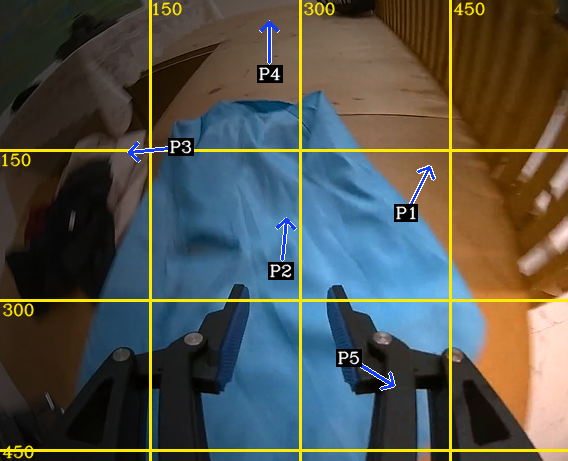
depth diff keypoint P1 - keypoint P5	25 cm
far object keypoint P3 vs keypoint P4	keypoint P4
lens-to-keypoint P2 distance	29 cm
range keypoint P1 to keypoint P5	33 cm
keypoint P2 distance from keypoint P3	33 cm
